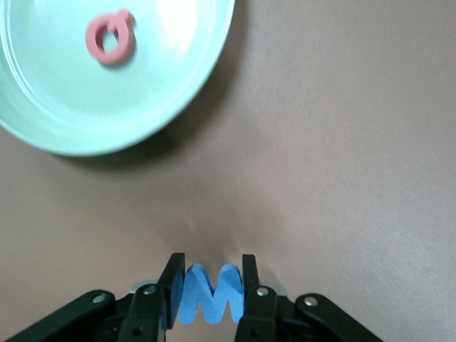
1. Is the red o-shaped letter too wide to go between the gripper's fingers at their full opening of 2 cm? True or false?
true
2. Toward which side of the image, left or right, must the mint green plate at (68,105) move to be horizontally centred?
right
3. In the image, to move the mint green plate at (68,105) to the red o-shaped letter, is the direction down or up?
up
